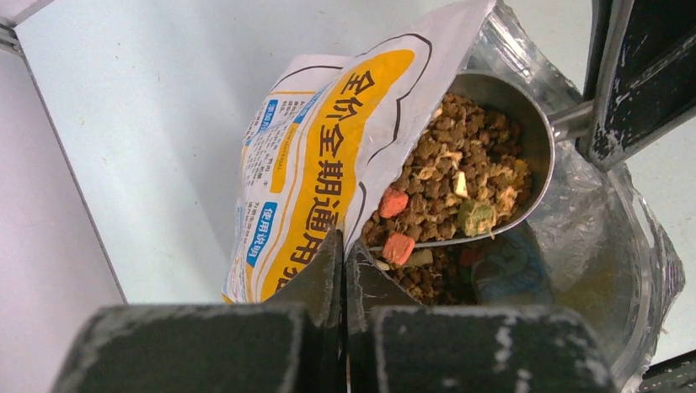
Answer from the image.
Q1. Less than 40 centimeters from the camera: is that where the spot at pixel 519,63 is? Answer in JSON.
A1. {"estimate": true}

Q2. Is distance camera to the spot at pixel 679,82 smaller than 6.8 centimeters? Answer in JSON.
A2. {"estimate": false}

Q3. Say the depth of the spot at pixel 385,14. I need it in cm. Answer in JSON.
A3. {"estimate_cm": 40.7}

